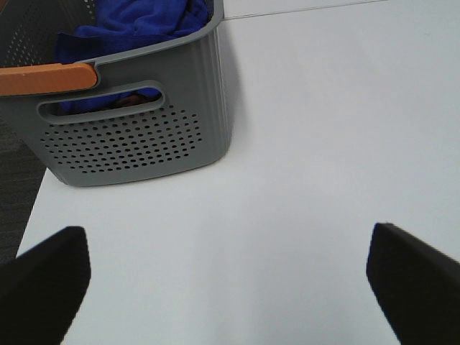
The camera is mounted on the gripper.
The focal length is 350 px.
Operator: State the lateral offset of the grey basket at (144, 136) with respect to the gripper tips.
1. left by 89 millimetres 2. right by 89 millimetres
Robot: 1
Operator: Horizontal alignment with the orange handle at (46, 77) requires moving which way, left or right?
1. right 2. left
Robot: 2
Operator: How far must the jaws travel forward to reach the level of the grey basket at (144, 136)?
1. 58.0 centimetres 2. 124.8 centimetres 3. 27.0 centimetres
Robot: 3
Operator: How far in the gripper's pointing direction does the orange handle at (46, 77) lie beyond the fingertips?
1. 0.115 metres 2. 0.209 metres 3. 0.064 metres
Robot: 2
